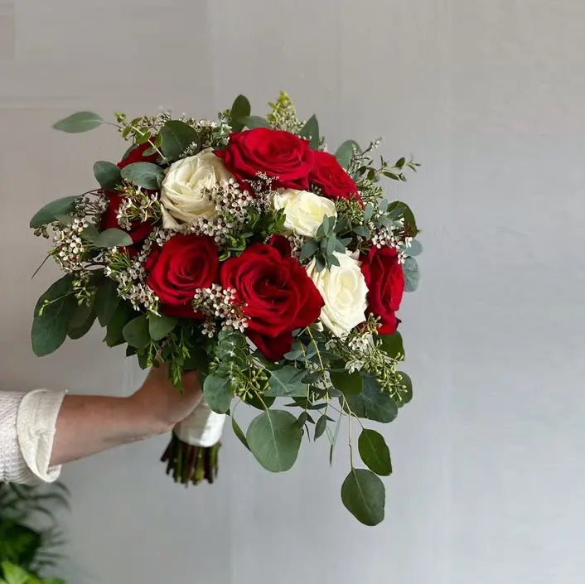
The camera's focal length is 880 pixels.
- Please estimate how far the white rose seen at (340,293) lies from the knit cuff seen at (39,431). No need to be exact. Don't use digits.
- thirty-eight centimetres
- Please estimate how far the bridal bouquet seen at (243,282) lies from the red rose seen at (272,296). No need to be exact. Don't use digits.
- three centimetres
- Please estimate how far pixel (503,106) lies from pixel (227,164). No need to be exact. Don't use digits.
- forty-five centimetres
